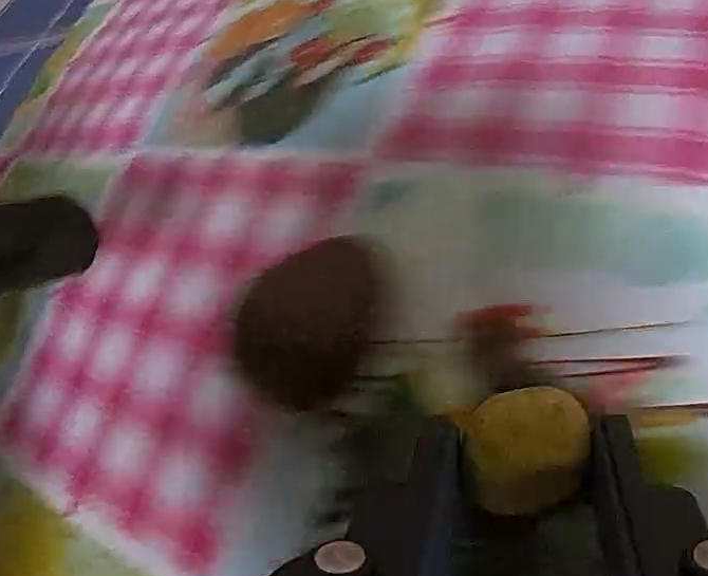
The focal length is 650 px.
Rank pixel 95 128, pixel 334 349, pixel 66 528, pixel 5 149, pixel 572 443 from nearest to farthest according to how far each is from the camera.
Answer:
pixel 572 443 → pixel 334 349 → pixel 66 528 → pixel 95 128 → pixel 5 149

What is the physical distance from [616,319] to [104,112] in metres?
0.255

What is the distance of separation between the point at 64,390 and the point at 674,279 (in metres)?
0.194

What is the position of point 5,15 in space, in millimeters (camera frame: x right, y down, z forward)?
(-368, -259, 546)

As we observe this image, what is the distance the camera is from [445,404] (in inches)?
5.67

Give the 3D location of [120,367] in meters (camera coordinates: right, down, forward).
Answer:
(-0.077, 0.025, 0.202)

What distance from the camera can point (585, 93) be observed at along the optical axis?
0.163 m

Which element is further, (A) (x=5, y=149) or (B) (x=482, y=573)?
(A) (x=5, y=149)

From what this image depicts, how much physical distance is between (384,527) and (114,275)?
0.168 meters

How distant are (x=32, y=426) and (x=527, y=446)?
18.1 centimetres

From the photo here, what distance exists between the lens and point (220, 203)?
8.38 inches

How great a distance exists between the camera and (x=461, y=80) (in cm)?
18.7

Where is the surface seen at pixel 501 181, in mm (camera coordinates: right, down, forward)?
(37, -27, 161)

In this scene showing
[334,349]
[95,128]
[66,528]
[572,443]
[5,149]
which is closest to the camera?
[572,443]

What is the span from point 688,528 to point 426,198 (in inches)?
4.41

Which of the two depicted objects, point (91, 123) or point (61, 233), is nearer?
point (61, 233)

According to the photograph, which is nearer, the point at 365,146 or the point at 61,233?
the point at 61,233

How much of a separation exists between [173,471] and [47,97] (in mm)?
269

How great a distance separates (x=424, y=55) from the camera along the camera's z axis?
0.661ft

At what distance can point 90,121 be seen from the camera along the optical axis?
0.293 metres

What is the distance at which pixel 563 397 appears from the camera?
4.61 inches

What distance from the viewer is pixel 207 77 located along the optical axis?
0.256 meters

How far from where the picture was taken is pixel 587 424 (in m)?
0.115
